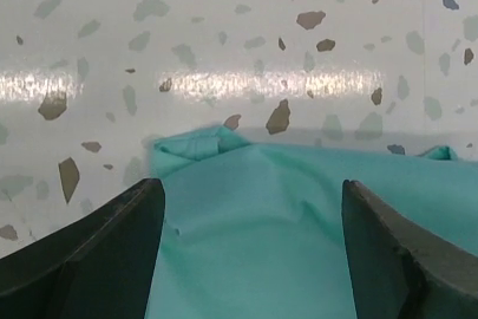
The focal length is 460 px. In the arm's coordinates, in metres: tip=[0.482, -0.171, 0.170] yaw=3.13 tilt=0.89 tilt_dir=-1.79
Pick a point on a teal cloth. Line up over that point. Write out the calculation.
Teal cloth: pixel (251, 310)
Spot straight below the gripper: (205, 157)
Gap right in the picture ≈ 0.028 m
Gap up in the picture ≈ -0.095 m
Picture right, in the arm's axes = (cos(yaw), sin(yaw)) = (cos(3.13), sin(3.13)) = (-1.000, 0.012)
Picture up, in the arm's axes = (-sin(yaw), cos(yaw)) = (-0.012, -1.000)
Move = gap right * picture right + gap up * picture up = 0.028 * (-1.000, 0.012) + (-0.095) * (-0.012, -1.000) = (-0.027, 0.095) m
Goal = tip + move = (0.482, -0.171) + (-0.027, 0.095) = (0.455, -0.076) m
Length of the move = sqrt((-0.027)^2 + 0.095^2) = 0.099 m
Lined up before the move (within 0.02 m)? 0.099 >= 0.02, so no
